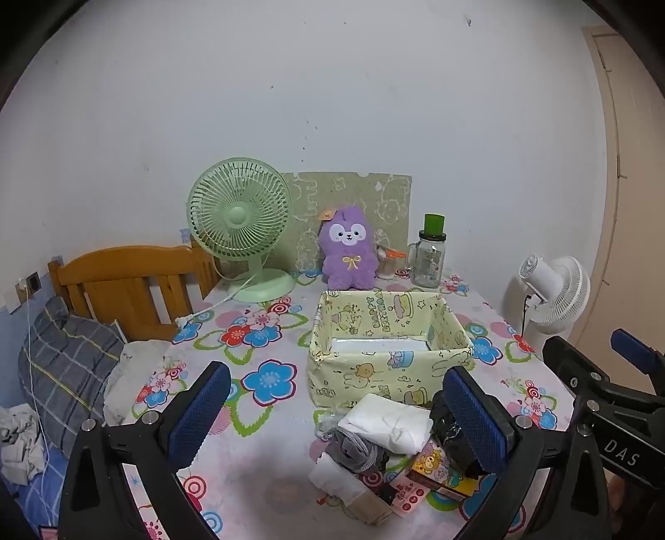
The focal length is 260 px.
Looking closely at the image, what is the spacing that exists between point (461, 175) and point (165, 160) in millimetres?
879

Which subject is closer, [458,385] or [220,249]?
[458,385]

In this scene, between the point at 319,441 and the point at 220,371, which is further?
the point at 319,441

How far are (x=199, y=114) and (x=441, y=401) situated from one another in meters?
0.830

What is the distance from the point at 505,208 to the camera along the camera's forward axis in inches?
26.87

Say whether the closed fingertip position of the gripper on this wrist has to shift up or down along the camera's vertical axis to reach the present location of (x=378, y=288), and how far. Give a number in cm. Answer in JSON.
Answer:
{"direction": "up", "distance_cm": 3.9}

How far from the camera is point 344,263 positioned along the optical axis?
23.58 inches

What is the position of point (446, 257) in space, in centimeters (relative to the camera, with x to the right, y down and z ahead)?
(35.0, -10.3, 74.9)

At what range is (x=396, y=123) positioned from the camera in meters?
0.572

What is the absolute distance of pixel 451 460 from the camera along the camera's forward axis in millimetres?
199

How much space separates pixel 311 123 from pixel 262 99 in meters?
0.156

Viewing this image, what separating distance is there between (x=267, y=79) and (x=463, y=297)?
771mm

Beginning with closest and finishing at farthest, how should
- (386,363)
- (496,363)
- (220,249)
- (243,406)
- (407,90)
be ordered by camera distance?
1. (386,363)
2. (243,406)
3. (496,363)
4. (220,249)
5. (407,90)

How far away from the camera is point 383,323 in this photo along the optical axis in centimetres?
41.0

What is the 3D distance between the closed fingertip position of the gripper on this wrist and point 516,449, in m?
0.098

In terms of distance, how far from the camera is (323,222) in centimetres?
64.6

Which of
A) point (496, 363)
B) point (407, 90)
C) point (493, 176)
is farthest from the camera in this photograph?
point (493, 176)

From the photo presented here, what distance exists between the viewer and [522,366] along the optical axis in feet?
1.140

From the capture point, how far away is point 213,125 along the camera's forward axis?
535 millimetres

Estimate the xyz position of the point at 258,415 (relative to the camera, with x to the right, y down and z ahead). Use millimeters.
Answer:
(-100, 162, 294)

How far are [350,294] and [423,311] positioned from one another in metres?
0.124

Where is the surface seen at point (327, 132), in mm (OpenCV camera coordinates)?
(-20, -413, 577)

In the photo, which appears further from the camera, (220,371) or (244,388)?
(244,388)

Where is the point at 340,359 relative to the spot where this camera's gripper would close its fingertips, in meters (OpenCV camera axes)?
(0.006, 0.037, 0.131)

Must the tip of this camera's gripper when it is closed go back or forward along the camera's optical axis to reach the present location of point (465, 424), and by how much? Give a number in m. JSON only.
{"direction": "back", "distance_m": 0.050}

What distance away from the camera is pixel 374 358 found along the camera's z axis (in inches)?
10.27

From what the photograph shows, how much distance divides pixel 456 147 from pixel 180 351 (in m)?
0.851
